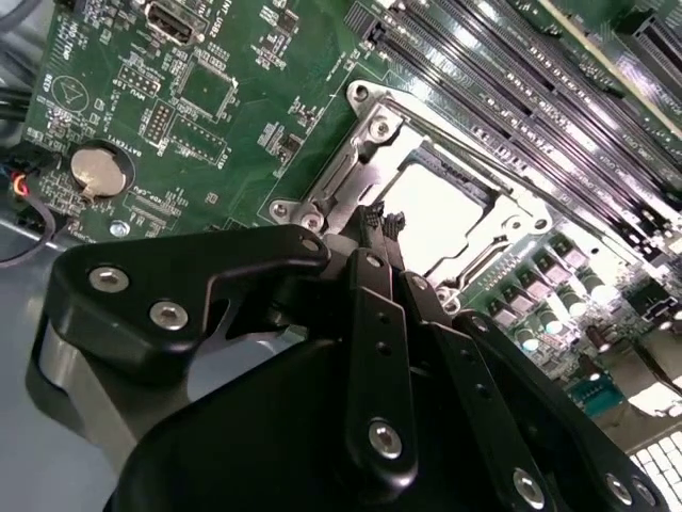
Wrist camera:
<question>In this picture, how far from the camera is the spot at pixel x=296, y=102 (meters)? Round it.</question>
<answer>About 0.15 meters</answer>
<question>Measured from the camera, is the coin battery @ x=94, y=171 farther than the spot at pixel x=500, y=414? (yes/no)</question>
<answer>Yes</answer>
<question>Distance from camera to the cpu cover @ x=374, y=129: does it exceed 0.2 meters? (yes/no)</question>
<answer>No</answer>
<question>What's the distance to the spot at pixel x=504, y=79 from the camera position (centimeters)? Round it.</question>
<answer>About 14 centimeters</answer>
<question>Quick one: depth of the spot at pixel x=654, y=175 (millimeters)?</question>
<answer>About 161 millimeters</answer>
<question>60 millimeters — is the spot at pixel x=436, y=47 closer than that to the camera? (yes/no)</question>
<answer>No</answer>
